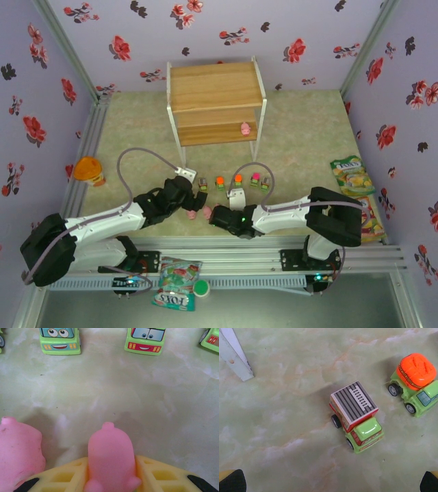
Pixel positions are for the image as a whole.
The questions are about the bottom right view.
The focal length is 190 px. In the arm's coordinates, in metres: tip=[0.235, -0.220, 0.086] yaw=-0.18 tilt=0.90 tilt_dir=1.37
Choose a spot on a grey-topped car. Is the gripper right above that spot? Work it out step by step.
Grey-topped car: pixel (355, 417)
Spot straight below the gripper: (331, 475)
Error right in the image ≈ 0.016 m
Error up in the image ≈ 0.040 m
Image right, in the arm's axes = (cos(yaw), sin(yaw)) = (cos(-0.18), sin(-0.18)) = (0.984, -0.179)
Image up, in the arm's axes = (-sin(yaw), cos(yaw)) = (0.179, 0.984)
Move = error right × image right + error up × image up = 0.016 × (0.984, -0.179) + 0.040 × (0.179, 0.984) = (0.023, 0.036) m
Target = tip + move = (0.235, -0.220) + (0.023, 0.036) = (0.258, -0.184) m
Distance to move = √(0.023² + 0.036²) = 0.043 m
Lined up (within 0.02 m)? 0.043 ≥ 0.02, so no
